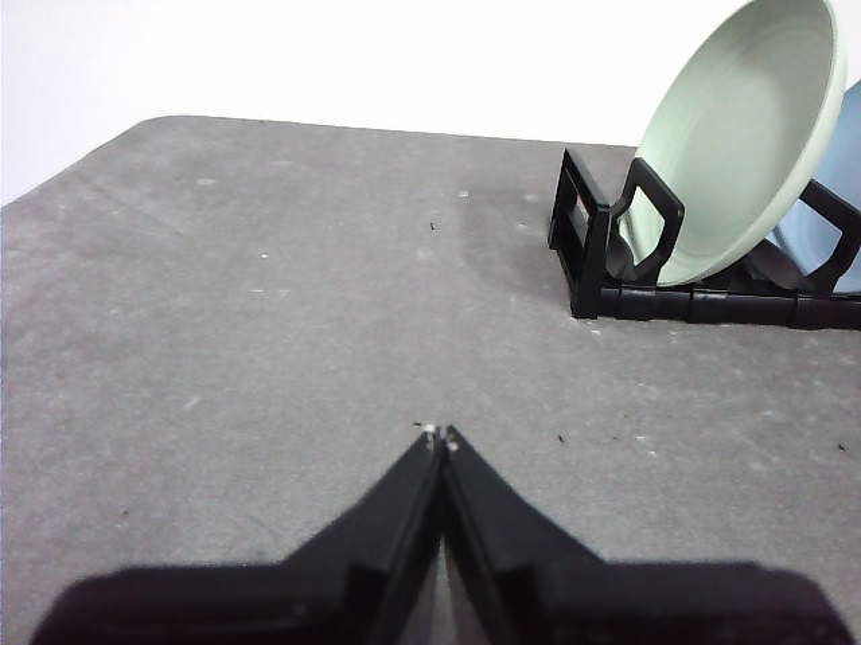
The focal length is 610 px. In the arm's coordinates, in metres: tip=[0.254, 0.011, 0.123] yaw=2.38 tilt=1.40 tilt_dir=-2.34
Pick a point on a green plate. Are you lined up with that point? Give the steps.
Green plate: pixel (736, 141)
Going straight down, the gripper lands: below the picture
Error right in the picture ≈ 0.201 m
Error up in the picture ≈ 0.324 m
Picture right, in the arm's axes = (cos(yaw), sin(yaw)) = (cos(2.38), sin(2.38)) = (-0.724, 0.690)
Picture up, in the arm's axes = (-sin(yaw), cos(yaw)) = (-0.690, -0.724)
Move = error right * picture right + error up * picture up = 0.201 * (-0.724, 0.690) + 0.324 * (-0.690, -0.724) = (-0.369, -0.096) m
New position = tip + move = (0.254, 0.011) + (-0.369, -0.096) = (-0.115, -0.085) m
Length of the move = sqrt((-0.369)^2 + (-0.096)^2) = 0.381 m
Lined up (within 0.02 m)? 0.381 >= 0.02, so no
